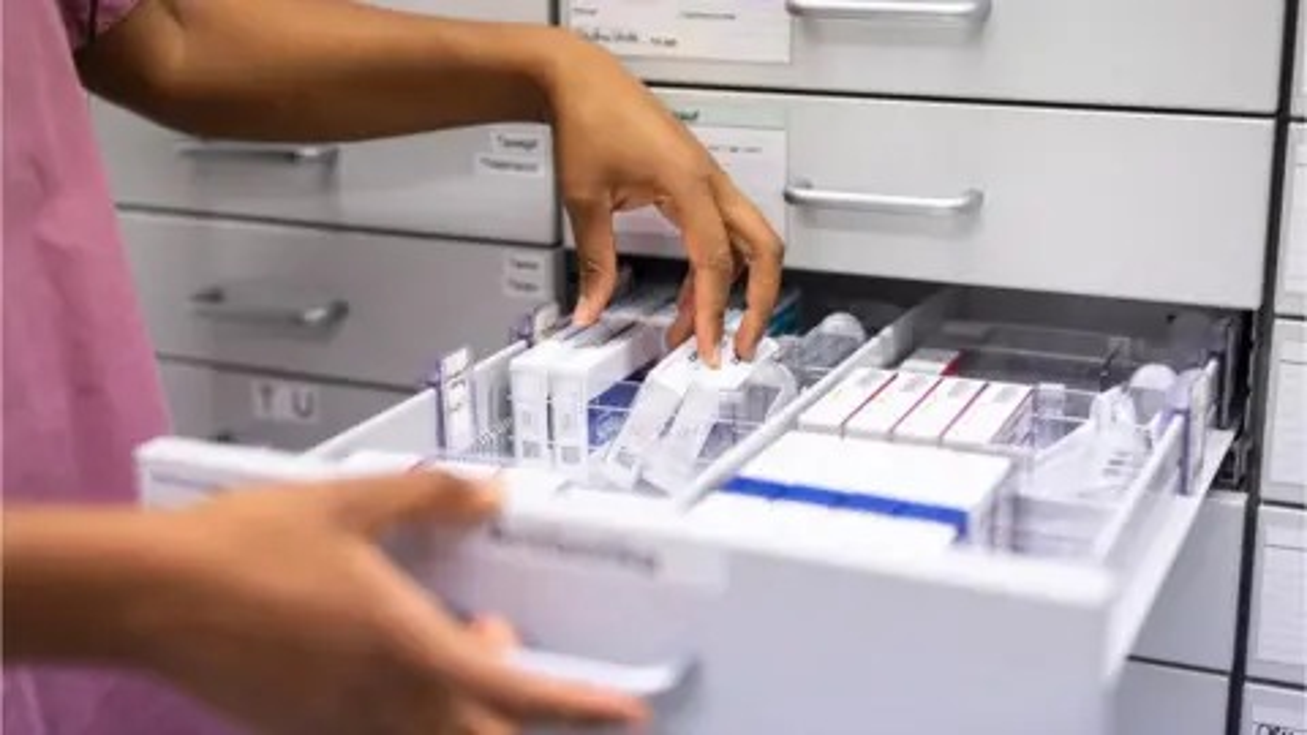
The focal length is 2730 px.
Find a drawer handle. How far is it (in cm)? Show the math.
Pixel: (886, 202)
Endpoints: (785, 197), (981, 205)
Apparent size = √((981 - 785)² + (205 - 197)²) = 196 px
Actual size ≈ 12.4 cm
Distance = focal length · actual size / apparent size = 2730 · 12.4 / 196 = 172.7 cm
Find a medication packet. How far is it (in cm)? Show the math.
Pixel: (845, 401)
Endpoints: (801, 428), (886, 371)
Apparent size = √((886 - 801)² + (428 - 371)²) = 102 px
Actual size ≈ 5.9 cm
Distance = focal length · actual size / apparent size = 2730 · 5.9 / 102 = 157.9 cm
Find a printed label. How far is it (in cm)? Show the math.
Pixel: (603, 553)
Endpoints: (480, 534), (725, 573)
Apparent size = √((725 - 480)² + (573 - 534)²) = 248 px
Actual size ≈ 11.7 cm
Distance = focal length · actual size / apparent size = 2730 · 11.7 / 248 = 128.8 cm
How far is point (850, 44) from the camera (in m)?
1.740
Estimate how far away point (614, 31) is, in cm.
181.0
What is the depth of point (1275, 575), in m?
1.729
